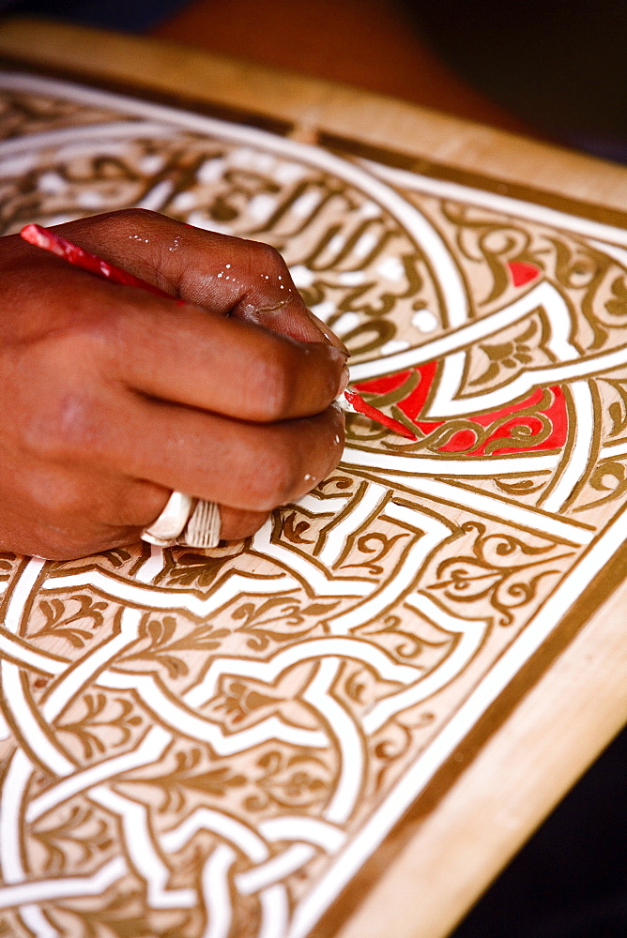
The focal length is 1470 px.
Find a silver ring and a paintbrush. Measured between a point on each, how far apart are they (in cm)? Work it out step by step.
Silver ring: pixel (185, 523), depth: about 40.0 cm
Paintbrush: pixel (132, 280), depth: about 40.4 cm
Offset across the image: about 6.8 cm
Depth offset = 40.4 - 40.0 = 0.4 cm
Total distance = sqrt(offset across the image^2 + depth offset^2) = sqrt(6.8^2 + 0.4^2) = 6.8 cm
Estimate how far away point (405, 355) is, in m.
0.48
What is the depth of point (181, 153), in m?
0.58
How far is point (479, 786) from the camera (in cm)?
36.5
